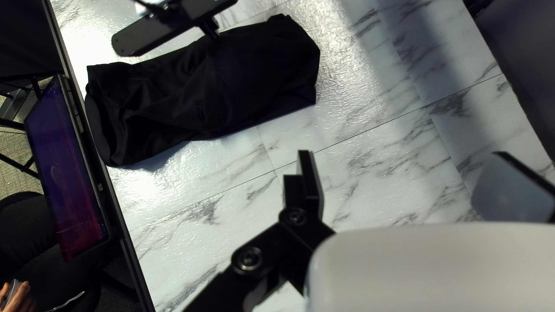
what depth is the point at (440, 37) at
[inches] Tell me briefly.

Roughly 22.9 inches.

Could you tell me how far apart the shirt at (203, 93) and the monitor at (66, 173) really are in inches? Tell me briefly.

Around 12.8 inches, point to point.

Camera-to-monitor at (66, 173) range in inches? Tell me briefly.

24.2 inches.

